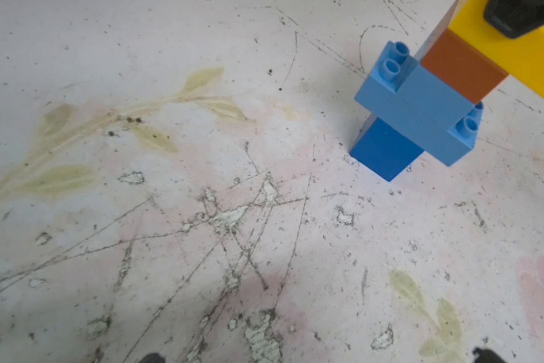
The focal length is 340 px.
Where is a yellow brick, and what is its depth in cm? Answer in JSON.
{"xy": [538, 59], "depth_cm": 12.8}
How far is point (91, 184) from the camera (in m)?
0.156
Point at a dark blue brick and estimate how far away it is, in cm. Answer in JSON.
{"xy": [385, 151], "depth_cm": 20.0}
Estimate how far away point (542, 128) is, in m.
0.302
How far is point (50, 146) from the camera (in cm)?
15.7
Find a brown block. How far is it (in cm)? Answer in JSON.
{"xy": [460, 66], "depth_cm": 14.3}
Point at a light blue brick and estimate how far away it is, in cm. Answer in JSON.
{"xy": [419, 105], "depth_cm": 16.3}
